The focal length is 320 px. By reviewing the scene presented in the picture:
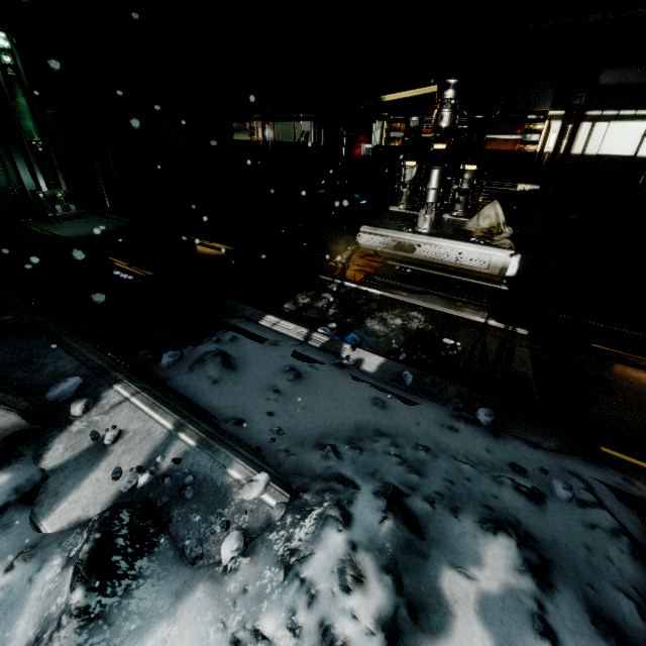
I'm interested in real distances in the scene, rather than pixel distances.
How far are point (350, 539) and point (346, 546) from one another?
0.04 metres

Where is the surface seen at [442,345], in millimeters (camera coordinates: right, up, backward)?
(1363, -259, -3680)

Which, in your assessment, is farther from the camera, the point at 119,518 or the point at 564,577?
the point at 564,577

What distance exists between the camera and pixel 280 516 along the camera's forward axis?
5.09ft

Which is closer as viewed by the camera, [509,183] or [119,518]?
[119,518]

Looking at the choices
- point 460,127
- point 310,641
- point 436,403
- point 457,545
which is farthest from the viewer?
point 460,127

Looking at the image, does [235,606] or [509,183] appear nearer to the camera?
[235,606]

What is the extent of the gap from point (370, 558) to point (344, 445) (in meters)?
0.98

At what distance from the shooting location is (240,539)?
143 cm

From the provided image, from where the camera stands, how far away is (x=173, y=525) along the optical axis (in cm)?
152

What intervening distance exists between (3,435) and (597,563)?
127 inches

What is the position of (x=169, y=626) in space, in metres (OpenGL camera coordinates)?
(-0.55, -1.08, -1.15)

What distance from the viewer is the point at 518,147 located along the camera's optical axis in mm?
6250

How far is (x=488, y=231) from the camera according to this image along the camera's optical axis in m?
6.11

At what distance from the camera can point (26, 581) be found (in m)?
1.25

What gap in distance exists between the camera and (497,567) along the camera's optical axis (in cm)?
138

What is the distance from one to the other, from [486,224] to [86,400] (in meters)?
6.78

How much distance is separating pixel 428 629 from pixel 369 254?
549 centimetres

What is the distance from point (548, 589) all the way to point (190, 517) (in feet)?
5.20

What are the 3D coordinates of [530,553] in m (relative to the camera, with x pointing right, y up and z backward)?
(0.95, -1.05, -1.47)

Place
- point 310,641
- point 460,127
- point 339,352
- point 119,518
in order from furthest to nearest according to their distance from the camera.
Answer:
1. point 460,127
2. point 339,352
3. point 119,518
4. point 310,641

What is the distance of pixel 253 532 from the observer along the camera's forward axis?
4.91 feet

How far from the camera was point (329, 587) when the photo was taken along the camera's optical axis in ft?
3.60
